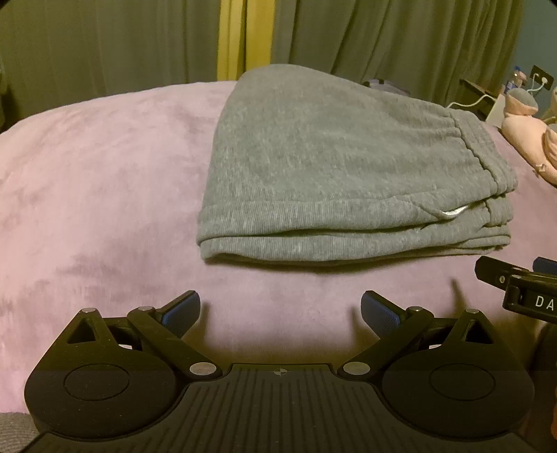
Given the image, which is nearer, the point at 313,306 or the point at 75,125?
the point at 313,306

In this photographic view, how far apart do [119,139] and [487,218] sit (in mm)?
429

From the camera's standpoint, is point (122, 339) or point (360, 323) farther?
point (360, 323)

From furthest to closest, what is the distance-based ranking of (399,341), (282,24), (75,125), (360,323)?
(282,24) > (75,125) > (360,323) > (399,341)

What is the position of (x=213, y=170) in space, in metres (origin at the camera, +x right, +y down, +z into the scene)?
(-0.053, -0.052, 0.201)

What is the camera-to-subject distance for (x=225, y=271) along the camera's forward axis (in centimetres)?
17.8

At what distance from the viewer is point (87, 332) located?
7.2 cm

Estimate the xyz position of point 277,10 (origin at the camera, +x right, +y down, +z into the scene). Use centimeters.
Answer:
(-0.7, -69.0, 58.2)

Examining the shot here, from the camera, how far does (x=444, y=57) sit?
826 mm

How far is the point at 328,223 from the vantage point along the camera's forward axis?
0.568ft

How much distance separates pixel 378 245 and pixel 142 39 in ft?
3.562

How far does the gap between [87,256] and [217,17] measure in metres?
0.863

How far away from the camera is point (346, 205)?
17.6 cm

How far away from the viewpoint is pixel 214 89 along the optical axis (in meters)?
0.376

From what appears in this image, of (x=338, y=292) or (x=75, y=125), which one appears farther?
(x=75, y=125)

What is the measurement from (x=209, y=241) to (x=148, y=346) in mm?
109

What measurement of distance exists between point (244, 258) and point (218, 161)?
0.277 ft

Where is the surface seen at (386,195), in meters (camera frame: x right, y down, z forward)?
(0.081, -0.030, 0.186)

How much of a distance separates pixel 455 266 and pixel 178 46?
1.022 m

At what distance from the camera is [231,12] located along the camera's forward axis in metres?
0.586

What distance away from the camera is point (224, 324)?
15.4 cm

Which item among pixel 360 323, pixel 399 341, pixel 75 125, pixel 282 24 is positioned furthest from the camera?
pixel 282 24

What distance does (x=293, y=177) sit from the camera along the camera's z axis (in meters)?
0.196
